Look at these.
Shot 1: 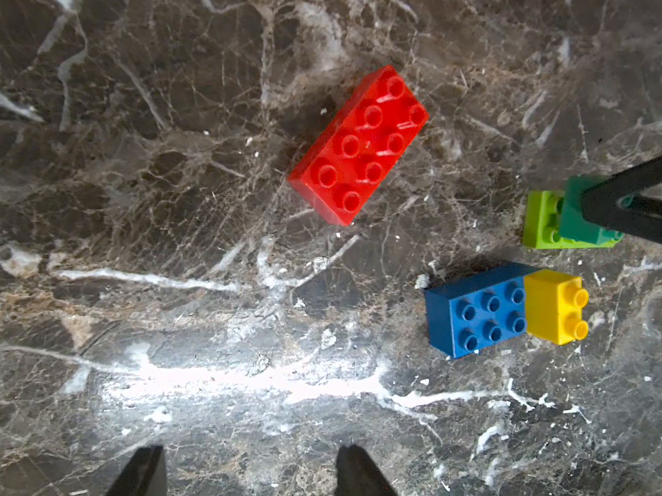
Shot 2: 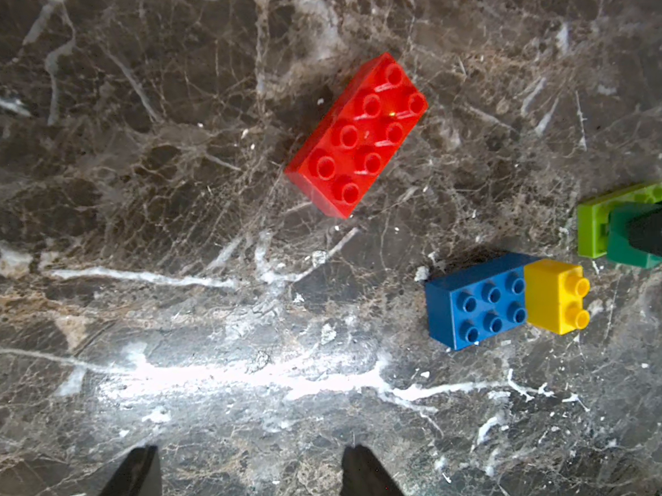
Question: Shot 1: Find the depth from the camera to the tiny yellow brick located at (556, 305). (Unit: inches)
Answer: The tiny yellow brick located at (556, 305) sits about 8.8 inches away.

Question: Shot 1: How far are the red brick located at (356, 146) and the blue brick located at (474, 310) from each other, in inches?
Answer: Looks like 4.2 inches.

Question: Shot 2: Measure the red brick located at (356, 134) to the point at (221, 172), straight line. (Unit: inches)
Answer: It's about 2.4 inches.

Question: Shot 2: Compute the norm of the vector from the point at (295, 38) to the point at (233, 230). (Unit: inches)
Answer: My estimate is 3.4 inches.

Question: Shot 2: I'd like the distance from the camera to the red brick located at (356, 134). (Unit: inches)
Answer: Its depth is about 6.6 inches.

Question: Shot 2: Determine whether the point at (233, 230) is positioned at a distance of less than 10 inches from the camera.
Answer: Yes.

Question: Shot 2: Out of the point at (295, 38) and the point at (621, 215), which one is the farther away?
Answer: The point at (621, 215) is the more distant one.

